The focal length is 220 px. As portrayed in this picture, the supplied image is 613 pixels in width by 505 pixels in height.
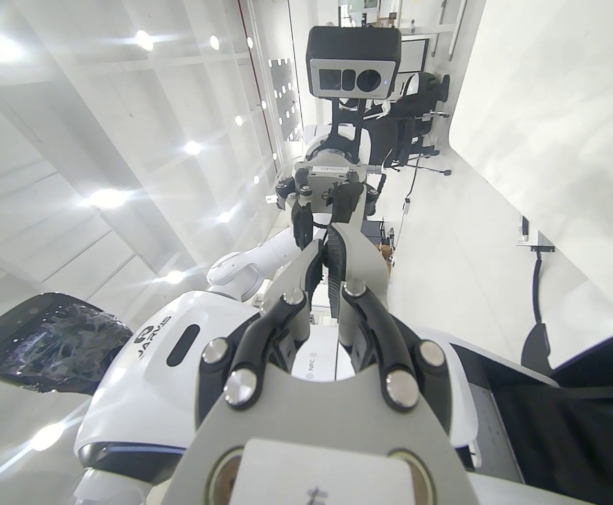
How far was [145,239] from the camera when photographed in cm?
397.6

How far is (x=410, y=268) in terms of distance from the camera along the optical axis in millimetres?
3208

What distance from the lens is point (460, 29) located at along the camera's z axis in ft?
6.50

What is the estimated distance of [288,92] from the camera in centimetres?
639.2

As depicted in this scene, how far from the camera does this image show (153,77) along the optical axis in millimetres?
3882

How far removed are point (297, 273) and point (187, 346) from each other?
1.268 feet

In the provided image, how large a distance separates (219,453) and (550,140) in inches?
16.27

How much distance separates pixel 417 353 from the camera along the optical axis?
0.229 feet

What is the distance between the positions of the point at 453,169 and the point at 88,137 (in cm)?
498.2

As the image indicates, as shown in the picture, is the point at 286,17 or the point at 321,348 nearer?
the point at 321,348

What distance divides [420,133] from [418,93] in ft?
1.39

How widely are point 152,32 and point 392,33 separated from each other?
5923 millimetres

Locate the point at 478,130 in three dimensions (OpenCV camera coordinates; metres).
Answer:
(0.306, -0.211, 0.425)

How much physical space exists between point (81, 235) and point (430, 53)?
5.53 m

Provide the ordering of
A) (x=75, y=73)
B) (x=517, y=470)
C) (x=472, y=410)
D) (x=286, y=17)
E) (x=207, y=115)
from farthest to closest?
(x=286, y=17) → (x=207, y=115) → (x=75, y=73) → (x=517, y=470) → (x=472, y=410)

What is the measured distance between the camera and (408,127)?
224.8 cm

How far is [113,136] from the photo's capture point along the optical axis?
342.5 cm

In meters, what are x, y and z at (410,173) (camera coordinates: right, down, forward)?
(1.391, -1.016, 3.467)

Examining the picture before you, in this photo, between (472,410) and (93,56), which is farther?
(93,56)

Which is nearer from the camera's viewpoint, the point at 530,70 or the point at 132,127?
the point at 530,70

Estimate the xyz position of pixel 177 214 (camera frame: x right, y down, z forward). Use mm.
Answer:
(-3012, -442, 4348)

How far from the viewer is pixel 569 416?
0.43 meters

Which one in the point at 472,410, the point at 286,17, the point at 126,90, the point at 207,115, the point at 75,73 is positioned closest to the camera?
the point at 472,410
